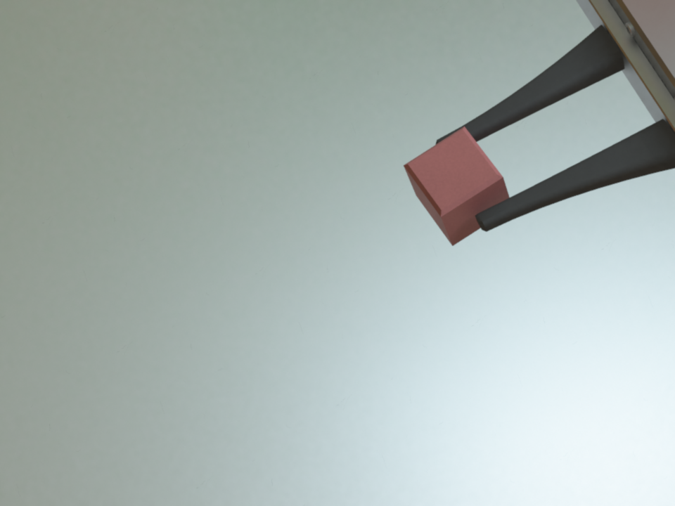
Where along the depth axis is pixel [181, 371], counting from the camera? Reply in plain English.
In this image, the depth of pixel [181, 371] is roughly 1.57 metres.

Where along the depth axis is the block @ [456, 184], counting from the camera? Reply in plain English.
In this image, the depth of the block @ [456, 184] is roughly 0.52 metres.

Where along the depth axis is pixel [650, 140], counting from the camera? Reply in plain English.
In this image, the depth of pixel [650, 140] is roughly 0.52 metres.

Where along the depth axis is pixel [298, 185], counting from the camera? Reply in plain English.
In this image, the depth of pixel [298, 185] is roughly 1.64 metres.

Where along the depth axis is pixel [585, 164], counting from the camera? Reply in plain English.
In this image, the depth of pixel [585, 164] is roughly 0.52 metres.

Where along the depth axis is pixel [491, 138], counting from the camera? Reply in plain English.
In this image, the depth of pixel [491, 138] is roughly 1.66 metres.

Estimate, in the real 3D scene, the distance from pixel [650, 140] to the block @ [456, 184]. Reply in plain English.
The block @ [456, 184] lies at a distance from pixel [650, 140] of about 0.07 metres.

